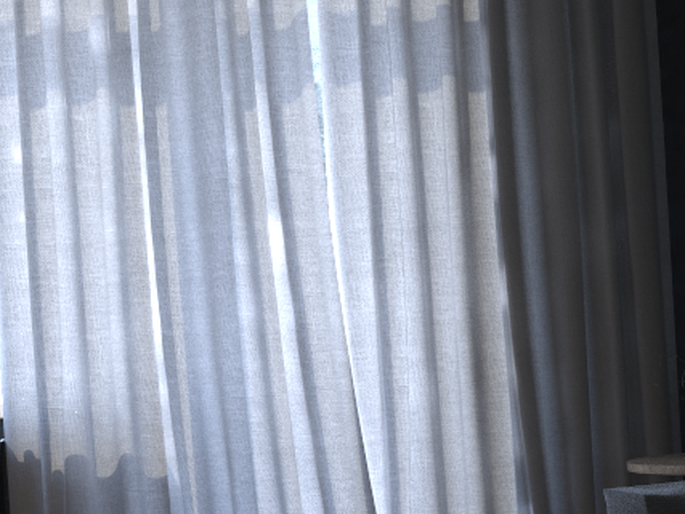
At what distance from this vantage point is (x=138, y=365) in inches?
141

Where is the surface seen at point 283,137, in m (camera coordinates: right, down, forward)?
(-0.16, -0.31, 3.73)

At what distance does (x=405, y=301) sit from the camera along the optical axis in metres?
3.78

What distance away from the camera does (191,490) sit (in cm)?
357

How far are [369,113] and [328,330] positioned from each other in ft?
1.91

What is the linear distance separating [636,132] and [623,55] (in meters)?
0.21

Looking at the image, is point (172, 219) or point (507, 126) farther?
point (507, 126)

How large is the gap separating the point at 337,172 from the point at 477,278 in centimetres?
46

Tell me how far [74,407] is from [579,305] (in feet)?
4.49

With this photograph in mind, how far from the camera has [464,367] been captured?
12.6 feet

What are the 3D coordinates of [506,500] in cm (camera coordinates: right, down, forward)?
(43, 64, 378)

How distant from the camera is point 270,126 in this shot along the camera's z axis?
147 inches

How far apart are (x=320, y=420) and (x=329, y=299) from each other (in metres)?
0.32

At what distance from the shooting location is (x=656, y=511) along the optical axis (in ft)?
8.78

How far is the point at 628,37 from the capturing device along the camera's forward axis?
399cm

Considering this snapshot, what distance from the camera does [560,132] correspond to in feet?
12.9

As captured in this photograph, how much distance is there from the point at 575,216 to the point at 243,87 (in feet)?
3.13

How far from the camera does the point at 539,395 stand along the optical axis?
3.83 m

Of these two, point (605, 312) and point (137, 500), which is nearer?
point (137, 500)

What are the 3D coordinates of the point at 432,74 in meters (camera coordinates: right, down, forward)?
(0.23, -0.48, 3.86)

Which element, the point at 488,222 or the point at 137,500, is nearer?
the point at 137,500
